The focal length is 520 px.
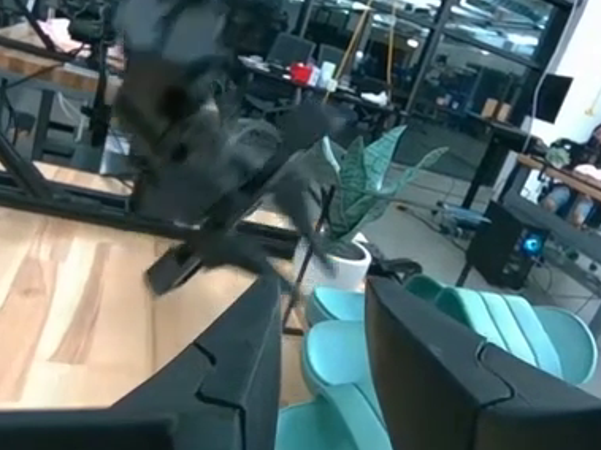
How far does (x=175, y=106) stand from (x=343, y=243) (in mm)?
344

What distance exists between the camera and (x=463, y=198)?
487.6cm

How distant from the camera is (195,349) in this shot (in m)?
0.072

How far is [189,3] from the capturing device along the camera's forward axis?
0.325 metres

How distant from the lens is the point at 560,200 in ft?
11.862

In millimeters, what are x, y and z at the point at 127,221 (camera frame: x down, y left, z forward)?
(-6, 230, 682)

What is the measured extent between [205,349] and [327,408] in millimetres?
303

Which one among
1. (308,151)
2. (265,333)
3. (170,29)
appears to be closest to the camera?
(265,333)

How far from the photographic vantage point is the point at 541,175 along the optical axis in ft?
12.085

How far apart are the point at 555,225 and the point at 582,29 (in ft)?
9.205

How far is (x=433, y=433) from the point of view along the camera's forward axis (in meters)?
0.077

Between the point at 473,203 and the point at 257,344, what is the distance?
4.862 meters

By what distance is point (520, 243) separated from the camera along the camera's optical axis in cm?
338.8

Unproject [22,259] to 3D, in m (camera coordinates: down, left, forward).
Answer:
(0.036, 0.296, 0.543)

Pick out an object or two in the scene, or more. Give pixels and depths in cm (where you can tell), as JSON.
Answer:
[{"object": "plant", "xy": [371, 179], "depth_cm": 62.8}, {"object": "slides", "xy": [511, 327]}]

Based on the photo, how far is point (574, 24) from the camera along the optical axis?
5.146 metres

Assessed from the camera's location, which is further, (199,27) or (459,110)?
(459,110)

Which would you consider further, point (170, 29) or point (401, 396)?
point (170, 29)
